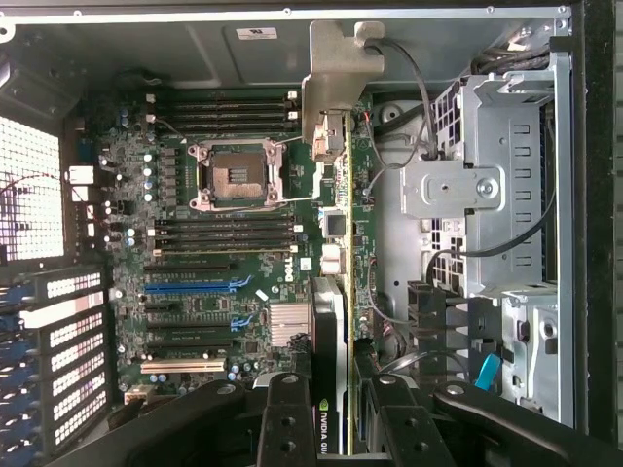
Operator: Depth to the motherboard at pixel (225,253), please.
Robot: 15.8in
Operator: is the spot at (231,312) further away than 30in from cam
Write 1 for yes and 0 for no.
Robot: 0
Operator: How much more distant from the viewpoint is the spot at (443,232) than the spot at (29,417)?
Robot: 3.4in
